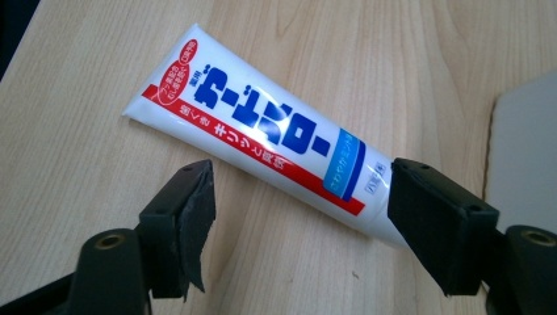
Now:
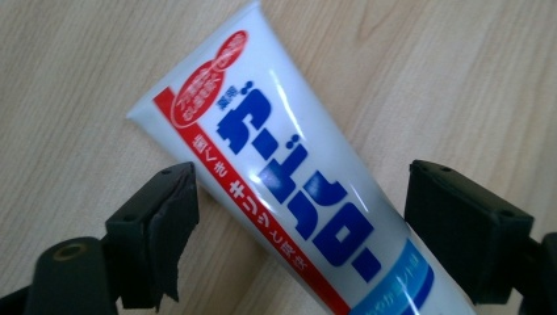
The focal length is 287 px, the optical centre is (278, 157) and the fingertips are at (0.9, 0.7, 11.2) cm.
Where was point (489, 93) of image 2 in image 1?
[373, 56]
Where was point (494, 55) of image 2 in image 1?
[368, 33]
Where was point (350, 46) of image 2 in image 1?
[273, 41]
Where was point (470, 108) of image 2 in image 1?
[364, 66]
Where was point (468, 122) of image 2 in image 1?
[366, 75]
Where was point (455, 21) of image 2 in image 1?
[337, 16]
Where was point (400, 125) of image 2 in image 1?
[321, 84]
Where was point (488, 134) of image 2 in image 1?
[381, 81]
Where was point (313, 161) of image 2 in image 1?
[265, 96]
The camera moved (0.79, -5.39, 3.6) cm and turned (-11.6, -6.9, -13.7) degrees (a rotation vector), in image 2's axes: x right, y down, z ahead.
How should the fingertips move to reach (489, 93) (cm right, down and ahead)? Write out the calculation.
In image 1: (373, 56)
Lens distortion: small
Corrected for the turn = (373, 56) rotated by (11.6, 6.9, 13.7) degrees = (457, 12)
Disparity in y = 12 - 93 = -81 px
Pixels from centre = 12 - 157 = -145 px
Depth = (focal length * move down - pixels from centre * move ahead) / disparity = (287 * (-5.39) - (-145) * 3.6) / (-81) = (-1546.93 - (-522)) / (-81) = -1024.93 / (-81) = 12.7 cm
Right of the camera ~ 9.5 cm
Down from the camera ~ -2.8 cm
Offset = (right, down, depth) - fingertips = (9.5, -2.8, 12.7) - (0.9, 0.7, 11.2) = (8.6, -3.5, 1.5) cm
Between the fingers? no
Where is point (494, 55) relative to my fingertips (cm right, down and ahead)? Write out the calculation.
In image 1: (368, 33)
Lens distortion: small
Corrected for the turn = (368, 33) rotated by (11.6, 6.9, 13.7) degrees = (460, -18)
Disparity in y = -18 - 55 = -73 px
Pixels from centre = -18 - 157 = -175 px
Depth = (focal length * move down - pixels from centre * move ahead) / disparity = (287 * (-5.39) - (-175) * 3.6) / (-73) = (-1546.93 - (-630)) / (-73) = -916.93 / (-73) = 12.6 cm
Right of the camera = (x - centre x) * depth / focal length = (494 - 278) * 12.6 / 287 = 9.5 cm
Down from the camera = (y - centre y) * depth / focal length = (55 - 157) * 12.6 / 287 = -4.5 cm
Offset = (right, down, depth) - fingertips = (9.5, -4.5, 12.6) - (0.9, 0.7, 11.2) = (8.6, -5.2, 1.4) cm
Between the fingers? no
